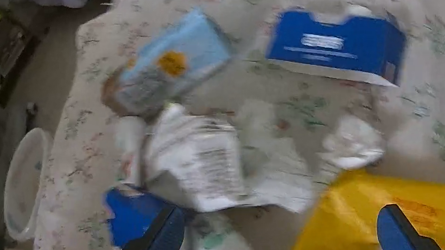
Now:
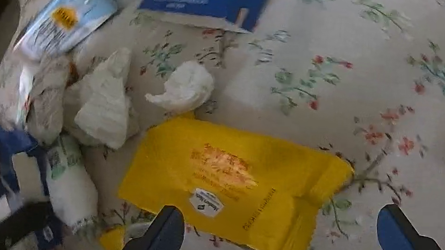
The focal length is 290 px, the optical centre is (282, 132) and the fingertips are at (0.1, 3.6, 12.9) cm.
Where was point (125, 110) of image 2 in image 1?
[306, 172]
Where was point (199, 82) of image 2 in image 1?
[370, 138]
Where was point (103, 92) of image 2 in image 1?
[278, 154]
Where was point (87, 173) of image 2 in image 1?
[243, 236]
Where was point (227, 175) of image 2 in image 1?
[417, 222]
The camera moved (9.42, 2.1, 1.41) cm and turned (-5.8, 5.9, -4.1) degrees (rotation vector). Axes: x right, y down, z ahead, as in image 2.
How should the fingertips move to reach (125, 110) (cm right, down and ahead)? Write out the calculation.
In image 1: (306, 172)
Lens distortion: too large to triangulate
Depth ≈ 17.6 cm
Right of the camera ≈ -10.7 cm
Down from the camera ≈ -1.5 cm
From the fingertips = (right, down, depth) - fingertips = (-10.7, -1.5, 17.6) - (0.1, 3.6, 12.9) = (-10.8, -5.1, 4.7) cm
If I closed now, would that point be between the fingertips? no
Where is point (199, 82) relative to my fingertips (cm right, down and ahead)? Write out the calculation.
In image 1: (370, 138)
Lens distortion: small
With the camera's turn undone = (370, 138) rotated by (5.8, -5.9, 4.1) degrees = (339, 114)
Parallax in x = 339 - 199 = 140 px
Pixels from centre = 339 - 282 = 57 px
Depth = (focal length × move right - pixels from centre × move ahead) / parallax = (290 × 9.42 - 57 × 1.41) / 140 = (2731.8 - 80.37) / 140 = 2651.43 / 140 = 18.9 cm
Right of the camera ≈ -5.6 cm
Down from the camera ≈ -3.4 cm
From the fingertips = (right, down, depth) - fingertips = (-5.6, -3.4, 18.9) - (0.1, 3.6, 12.9) = (-5.7, -7.0, 6.0) cm
If I closed now, would that point be between the fingertips? no
